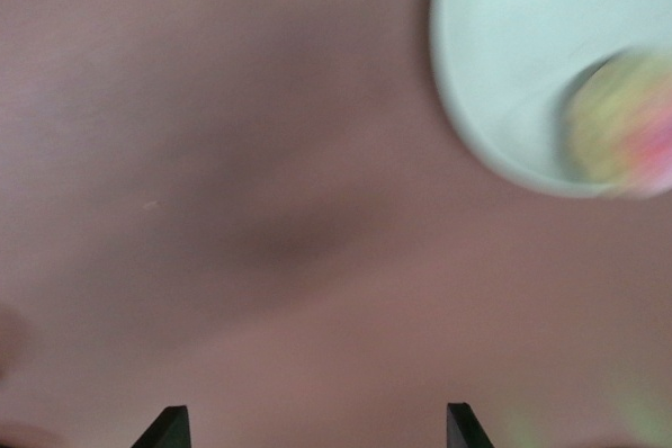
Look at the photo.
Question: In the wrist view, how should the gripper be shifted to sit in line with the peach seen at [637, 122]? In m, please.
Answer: 0.180 meters to the right, then 0.125 meters up

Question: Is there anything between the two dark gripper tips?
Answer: No, just bare surface.

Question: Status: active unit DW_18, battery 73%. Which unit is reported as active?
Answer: DW_18

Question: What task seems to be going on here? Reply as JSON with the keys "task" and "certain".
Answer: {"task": "picking up or placing a yellow and pink object on a dish", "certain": false}

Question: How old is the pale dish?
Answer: The photo can't show how old the dish is.

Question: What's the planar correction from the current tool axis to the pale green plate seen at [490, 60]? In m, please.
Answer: 0.095 meters to the right, then 0.160 meters up

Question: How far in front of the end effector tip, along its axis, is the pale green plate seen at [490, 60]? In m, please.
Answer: 0.105 meters

